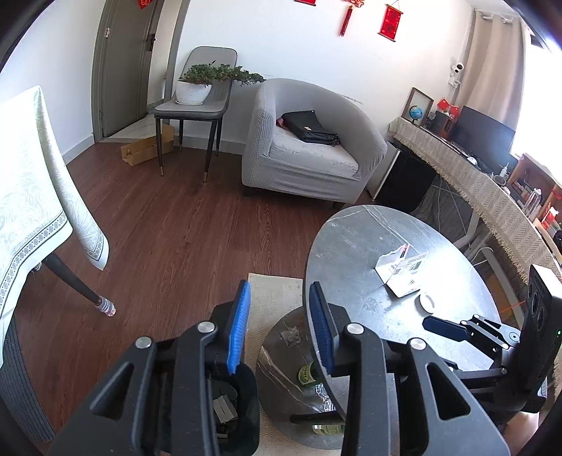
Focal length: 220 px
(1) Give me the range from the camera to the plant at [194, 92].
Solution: The depth of the plant at [194, 92] is 94.8 centimeters.
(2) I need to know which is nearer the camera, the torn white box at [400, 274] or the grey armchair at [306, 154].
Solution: Between the torn white box at [400, 274] and the grey armchair at [306, 154], the one that comes first in depth is the torn white box.
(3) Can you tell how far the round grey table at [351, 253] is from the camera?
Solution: The estimated depth of the round grey table at [351, 253] from the camera is 29.1 centimeters.
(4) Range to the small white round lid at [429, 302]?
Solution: The small white round lid at [429, 302] sits 25.3 centimeters from the camera.
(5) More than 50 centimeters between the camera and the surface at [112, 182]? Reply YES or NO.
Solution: YES
